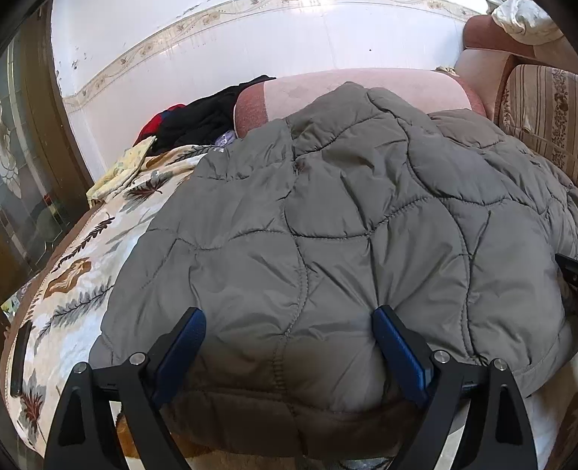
Which one is deeper in the image, the pink armrest cushion seen at 391,80 or the pale yellow cloth seen at 122,170? The pale yellow cloth.
Identify the one closer to the camera: the big grey quilted puffer jacket seen at 347,227 or the point at 178,374. The point at 178,374.
Quick check: how far is the pink armrest cushion seen at 391,80 from the pale yellow cloth seen at 122,170? 35 inches.
For this image, is the camera closer to the point at 383,405 or not, when compared with the point at 235,298? Write 1 for yes and 0 for no. 1
Measure the point at 208,169 to the big grey quilted puffer jacket seen at 347,227, straight line. 7 inches.
